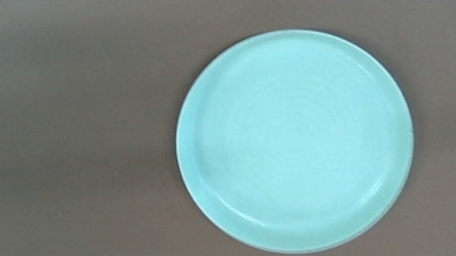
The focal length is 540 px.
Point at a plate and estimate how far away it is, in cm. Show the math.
Location: (295, 132)
Edges: (177, 141), (413, 141)
Size in the image = 413 - 177 = 236 px
Physical size: about 18.8 cm
Depth = focal length * physical size / size in the image = 540 * 18.8 / 236 = 43.0 cm
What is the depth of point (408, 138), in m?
0.425
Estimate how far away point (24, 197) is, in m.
0.446
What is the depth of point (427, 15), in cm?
40.3
